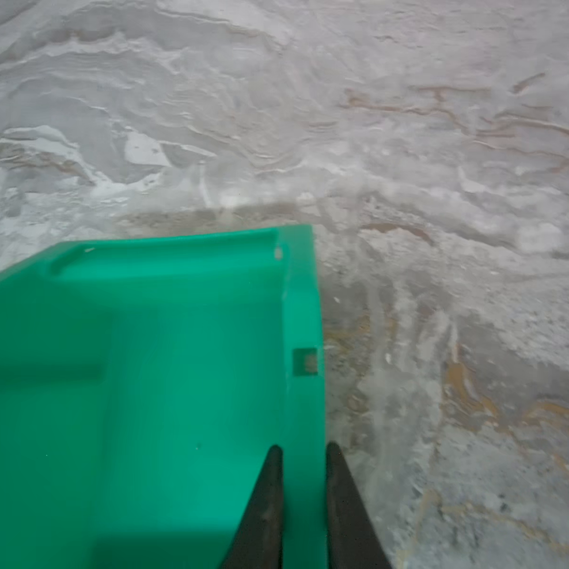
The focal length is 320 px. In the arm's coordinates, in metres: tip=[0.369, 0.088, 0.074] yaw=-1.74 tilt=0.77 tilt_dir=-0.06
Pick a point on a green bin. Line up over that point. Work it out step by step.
Green bin: at (101, 388)
Spot straight below the gripper: (315, 430)
Gap right in the picture ~ -0.109 m
Gap up in the picture ~ 0.019 m
Picture right, in the arm's axes = (cos(yaw), sin(yaw)) = (cos(-1.74), sin(-1.74)) = (-0.168, -0.986)
Picture up, in the arm's axes = (-sin(yaw), cos(yaw)) = (0.986, -0.168)
Move = gap right * picture right + gap up * picture up = -0.109 * (-0.168, -0.986) + 0.019 * (0.986, -0.168) = (0.037, 0.104) m
Target = tip + move = (0.369, 0.088) + (0.037, 0.104) = (0.406, 0.192) m
Length of the move = sqrt(0.037**2 + 0.104**2) = 0.110 m
Already lined up (within 0.02 m)? 0.110 >= 0.02, so no
